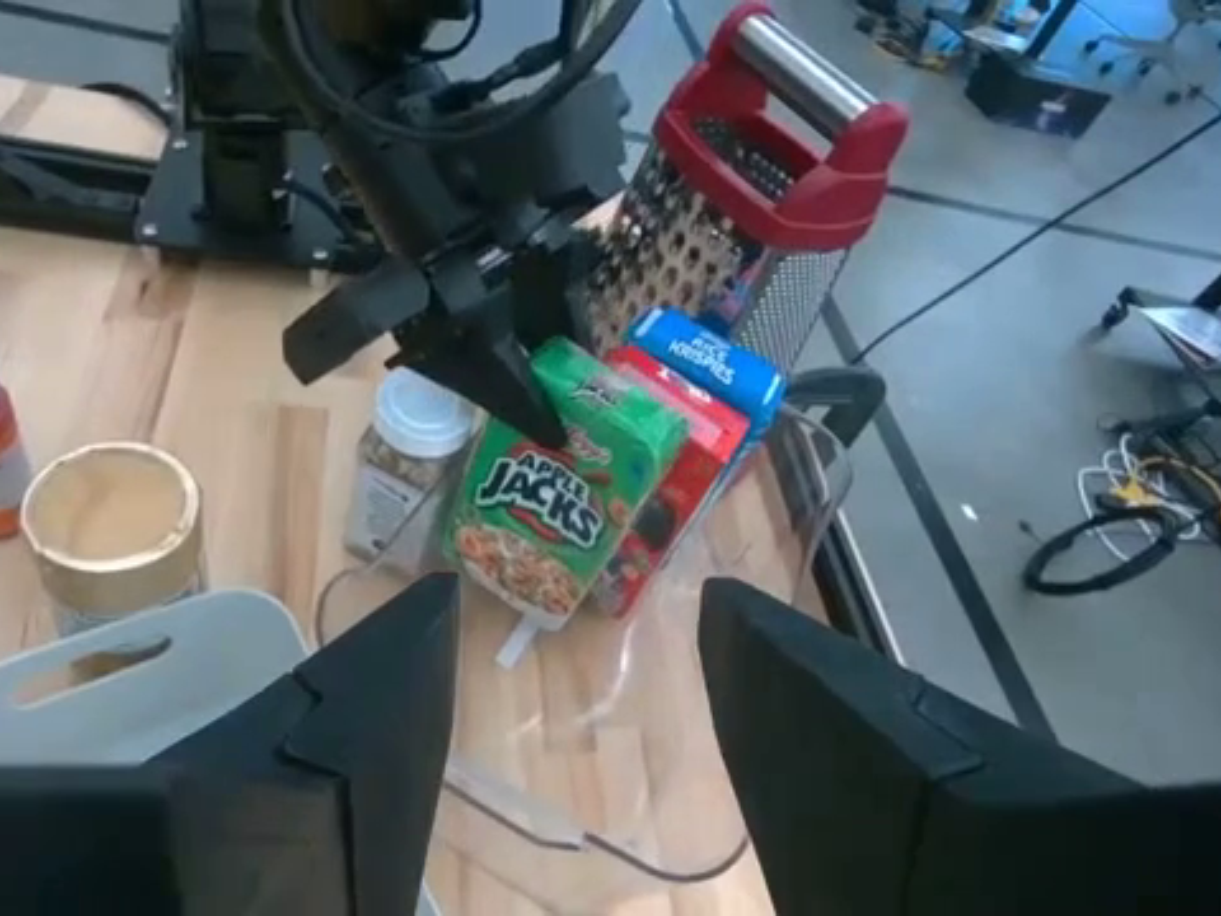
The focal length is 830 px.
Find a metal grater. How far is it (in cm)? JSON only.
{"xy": [744, 215], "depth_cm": 39.1}
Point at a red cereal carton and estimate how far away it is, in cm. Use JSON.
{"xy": [716, 423], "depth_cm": 36.7}
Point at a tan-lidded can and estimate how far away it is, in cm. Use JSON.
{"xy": [110, 499], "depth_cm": 29.6}
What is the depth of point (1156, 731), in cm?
159.3
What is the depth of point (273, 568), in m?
0.414
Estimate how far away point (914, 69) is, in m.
3.778
